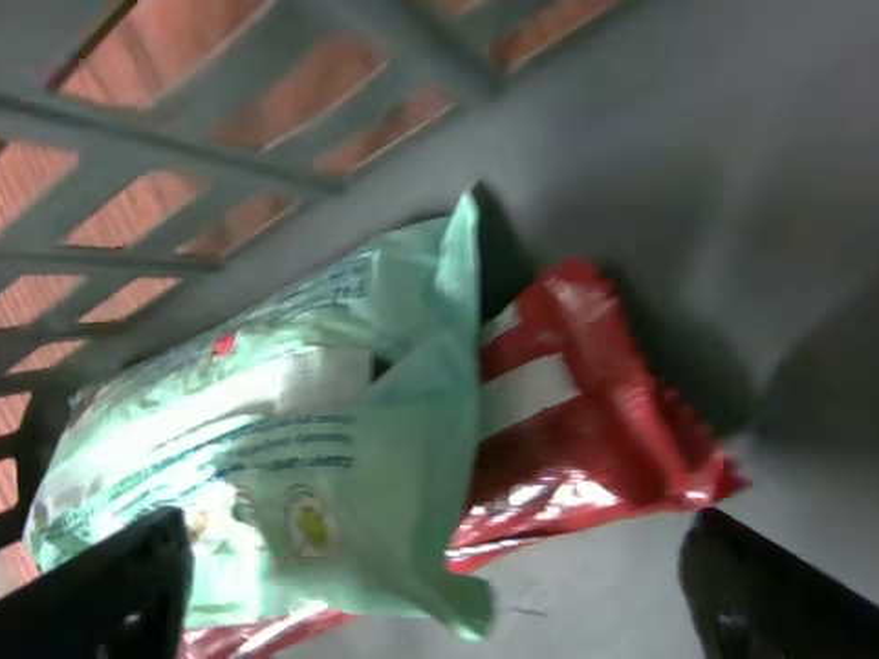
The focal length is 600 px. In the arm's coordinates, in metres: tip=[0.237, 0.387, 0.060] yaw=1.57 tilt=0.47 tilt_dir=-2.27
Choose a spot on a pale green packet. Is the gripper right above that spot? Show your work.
Pale green packet: pixel (268, 495)
Where the gripper would land: (428, 541)
Error right in the picture ≈ -0.021 m
Error up in the picture ≈ 0.009 m
Picture right, in the arm's axes = (cos(yaw), sin(yaw)) = (cos(1.57), sin(1.57)) = (0.001, 1.000)
Picture up, in the arm's axes = (-sin(yaw), cos(yaw)) = (-1.000, 0.001)
Move = error right × picture right + error up × picture up = -0.021 × (0.001, 1.000) + 0.009 × (-1.000, 0.001) = (-0.009, -0.021) m
New position = tip + move = (0.237, 0.387) + (-0.009, -0.021) = (0.228, 0.366) m
Distance to move = √((-0.009)² + (-0.021)²) = 0.023 m
Lined up (within 0.02 m)? 0.023 ≥ 0.02, so no
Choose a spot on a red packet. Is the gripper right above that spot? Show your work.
Red packet: pixel (596, 421)
Where the gripper would land: (428, 541)
Error right in the picture ≈ 0.024 m
Error up in the picture ≈ 0.018 m
Picture right, in the arm's axes = (cos(yaw), sin(yaw)) = (cos(1.57), sin(1.57)) = (0.001, 1.000)
Picture up, in the arm's axes = (-sin(yaw), cos(yaw)) = (-1.000, 0.001)
Move = error right × picture right + error up × picture up = 0.024 × (0.001, 1.000) + 0.018 × (-1.000, 0.001) = (-0.018, 0.024) m
New position = tip + move = (0.237, 0.387) + (-0.018, 0.024) = (0.219, 0.411) m
Distance to move = √((-0.018)² + 0.024²) = 0.030 m
Lined up (within 0.02 m)? 0.030 ≥ 0.02, so no
